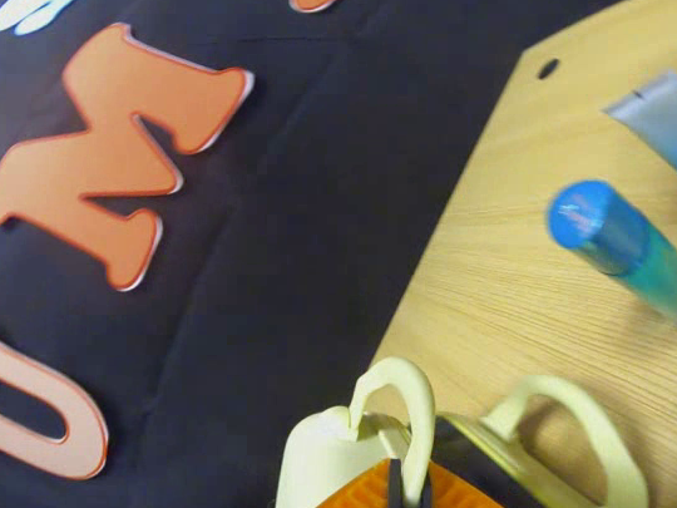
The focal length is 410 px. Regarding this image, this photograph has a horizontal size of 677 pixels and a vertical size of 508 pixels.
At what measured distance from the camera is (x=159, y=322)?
54.4cm

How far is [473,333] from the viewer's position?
440mm

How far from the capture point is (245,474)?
59.8 cm

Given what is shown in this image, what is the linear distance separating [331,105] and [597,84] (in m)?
0.385

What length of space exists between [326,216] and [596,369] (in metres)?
0.448

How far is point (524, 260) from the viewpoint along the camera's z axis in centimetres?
40.8

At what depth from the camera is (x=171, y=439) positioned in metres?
0.552

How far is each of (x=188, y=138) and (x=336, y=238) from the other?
0.285m

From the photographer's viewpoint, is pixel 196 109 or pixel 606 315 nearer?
pixel 606 315

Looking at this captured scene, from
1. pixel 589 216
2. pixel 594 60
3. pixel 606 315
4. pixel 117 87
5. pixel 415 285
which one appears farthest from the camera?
pixel 415 285

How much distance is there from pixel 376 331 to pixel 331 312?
90mm

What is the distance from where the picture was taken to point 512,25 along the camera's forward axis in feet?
1.909

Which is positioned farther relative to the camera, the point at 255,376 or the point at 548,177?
the point at 255,376

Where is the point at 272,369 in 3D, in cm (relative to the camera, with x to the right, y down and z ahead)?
(-10.9, 20.4, 60.2)

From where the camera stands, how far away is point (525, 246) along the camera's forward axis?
41.7cm

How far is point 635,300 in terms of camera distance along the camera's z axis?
9.43 inches

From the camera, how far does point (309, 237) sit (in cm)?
60.0

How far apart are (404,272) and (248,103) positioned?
0.396m

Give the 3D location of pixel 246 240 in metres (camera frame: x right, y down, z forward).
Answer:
(-0.135, -0.024, 0.573)

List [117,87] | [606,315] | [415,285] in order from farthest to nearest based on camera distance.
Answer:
[415,285]
[117,87]
[606,315]

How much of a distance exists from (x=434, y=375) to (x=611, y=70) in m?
0.512

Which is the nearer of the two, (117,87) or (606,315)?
(606,315)

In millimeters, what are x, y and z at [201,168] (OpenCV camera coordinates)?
(-201, -141, 542)
